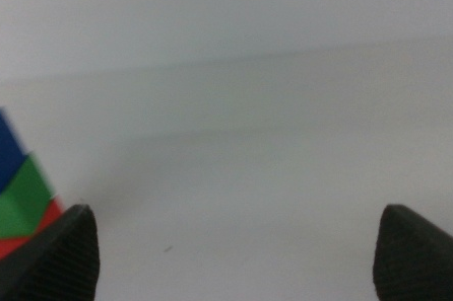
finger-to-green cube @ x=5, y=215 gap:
31 cm
